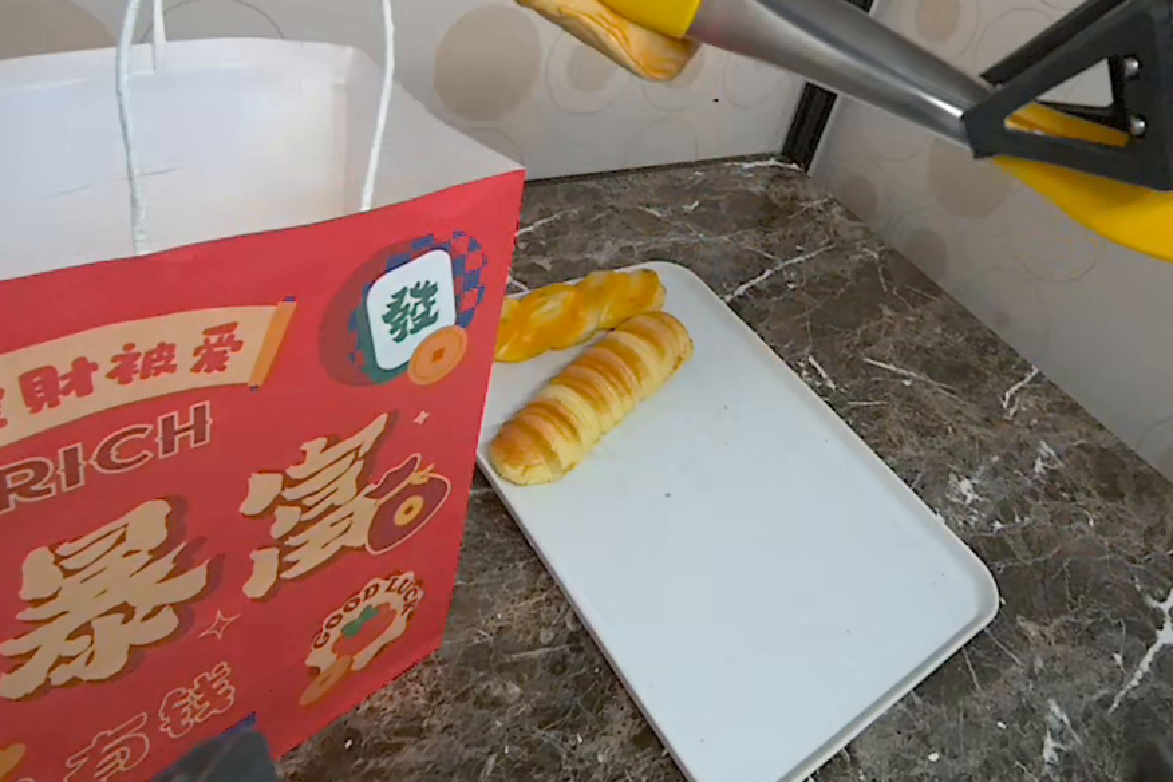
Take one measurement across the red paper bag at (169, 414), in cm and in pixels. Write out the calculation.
Physical size ~ 28.4 cm
Opposite edges: (25, 59), (302, 739)
Size in pixels = sqrt((302 - 25)**2 + (739 - 59)**2) = 734 px
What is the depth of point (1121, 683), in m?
0.590
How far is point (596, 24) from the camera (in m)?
0.405
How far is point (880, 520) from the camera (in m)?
0.638
